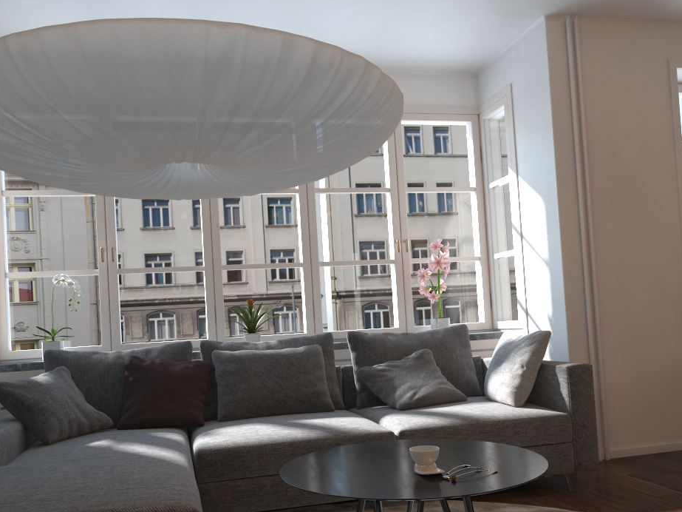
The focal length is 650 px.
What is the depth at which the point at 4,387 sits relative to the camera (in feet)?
10.3

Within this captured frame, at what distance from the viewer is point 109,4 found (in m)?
3.74

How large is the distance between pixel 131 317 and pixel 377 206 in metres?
24.1

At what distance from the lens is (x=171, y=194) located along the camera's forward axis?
242 centimetres

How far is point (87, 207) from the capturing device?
58.2 m

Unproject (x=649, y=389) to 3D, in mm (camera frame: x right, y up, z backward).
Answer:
(1960, -849, -4146)

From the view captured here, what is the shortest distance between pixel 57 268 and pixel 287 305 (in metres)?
20.7

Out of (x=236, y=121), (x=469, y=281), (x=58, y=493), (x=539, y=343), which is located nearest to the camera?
(x=236, y=121)

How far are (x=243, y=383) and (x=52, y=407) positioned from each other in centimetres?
99

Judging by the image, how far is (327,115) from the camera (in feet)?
6.03

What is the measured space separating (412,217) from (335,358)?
168 ft

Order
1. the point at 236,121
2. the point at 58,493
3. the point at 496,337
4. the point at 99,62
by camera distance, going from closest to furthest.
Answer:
the point at 99,62 → the point at 236,121 → the point at 58,493 → the point at 496,337

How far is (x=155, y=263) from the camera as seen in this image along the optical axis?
2321 inches

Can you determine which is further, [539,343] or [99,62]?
[539,343]

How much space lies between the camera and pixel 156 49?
1.51m

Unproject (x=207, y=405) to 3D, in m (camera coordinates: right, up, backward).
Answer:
(-0.76, -0.85, -3.69)

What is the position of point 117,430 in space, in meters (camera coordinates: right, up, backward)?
(-1.18, -0.92, -3.38)

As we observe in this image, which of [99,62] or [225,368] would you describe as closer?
[99,62]

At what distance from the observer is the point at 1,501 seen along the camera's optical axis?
6.55ft

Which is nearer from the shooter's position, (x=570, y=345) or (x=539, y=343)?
(x=539, y=343)

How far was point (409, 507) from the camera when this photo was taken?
7.33 feet

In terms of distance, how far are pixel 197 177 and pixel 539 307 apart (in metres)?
2.80

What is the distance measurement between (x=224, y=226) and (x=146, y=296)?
946cm
